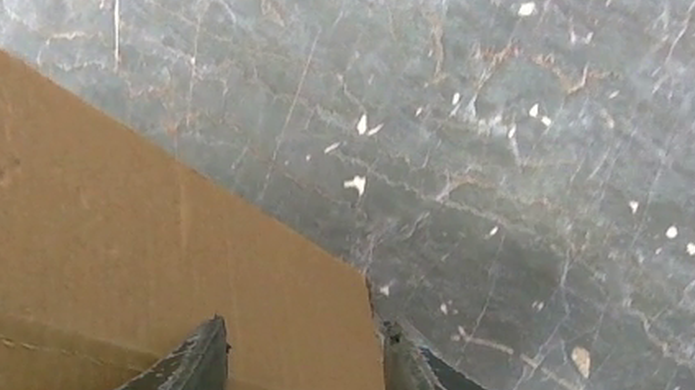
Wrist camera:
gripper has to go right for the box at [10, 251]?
no
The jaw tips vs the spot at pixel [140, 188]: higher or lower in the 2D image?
lower
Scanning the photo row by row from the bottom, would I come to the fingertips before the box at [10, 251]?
yes
